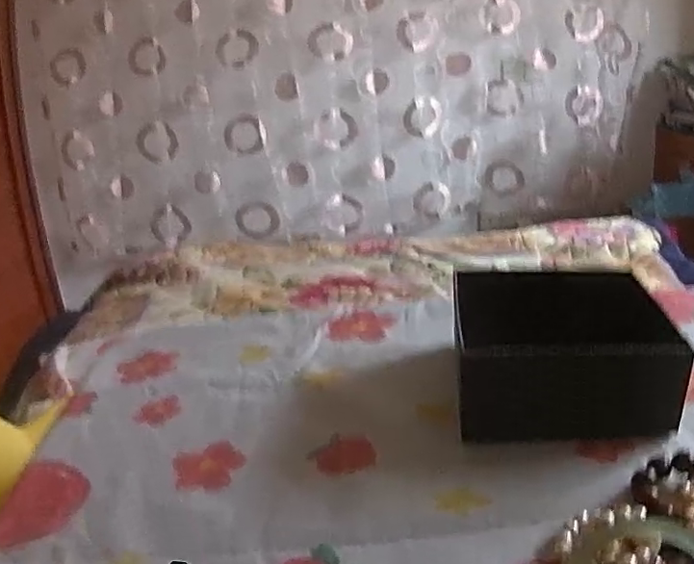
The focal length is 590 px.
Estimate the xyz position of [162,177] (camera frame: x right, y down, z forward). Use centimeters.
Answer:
(-68.8, -40.2, 210.9)

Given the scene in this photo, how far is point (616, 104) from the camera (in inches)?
81.00

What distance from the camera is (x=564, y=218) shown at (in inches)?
86.33

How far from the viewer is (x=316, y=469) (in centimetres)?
30.3

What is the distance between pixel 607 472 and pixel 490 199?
6.650 feet

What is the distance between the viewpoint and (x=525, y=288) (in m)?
0.394

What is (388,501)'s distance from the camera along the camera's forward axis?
27.2cm

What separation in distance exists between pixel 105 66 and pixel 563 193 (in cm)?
178.6

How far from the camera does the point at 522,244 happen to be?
142.1cm

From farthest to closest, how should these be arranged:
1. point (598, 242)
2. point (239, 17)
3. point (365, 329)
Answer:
point (239, 17) → point (598, 242) → point (365, 329)

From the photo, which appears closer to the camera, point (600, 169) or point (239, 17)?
point (239, 17)

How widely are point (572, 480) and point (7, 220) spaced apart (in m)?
1.192

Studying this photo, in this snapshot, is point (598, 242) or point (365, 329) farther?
point (598, 242)

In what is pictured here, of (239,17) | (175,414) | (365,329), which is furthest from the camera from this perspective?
(239,17)

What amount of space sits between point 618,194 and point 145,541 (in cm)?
229.0

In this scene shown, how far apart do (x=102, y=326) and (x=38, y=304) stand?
22.6 centimetres

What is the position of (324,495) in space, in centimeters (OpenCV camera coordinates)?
(-1.3, 10.6, 28.3)

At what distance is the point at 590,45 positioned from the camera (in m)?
1.980

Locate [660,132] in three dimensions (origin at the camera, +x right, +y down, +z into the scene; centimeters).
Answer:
(120.3, -64.9, 207.6)

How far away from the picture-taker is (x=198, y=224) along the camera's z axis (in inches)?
85.88

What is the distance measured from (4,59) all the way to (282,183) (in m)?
1.219

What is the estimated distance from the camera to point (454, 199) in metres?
2.209

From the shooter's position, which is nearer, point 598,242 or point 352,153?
point 598,242
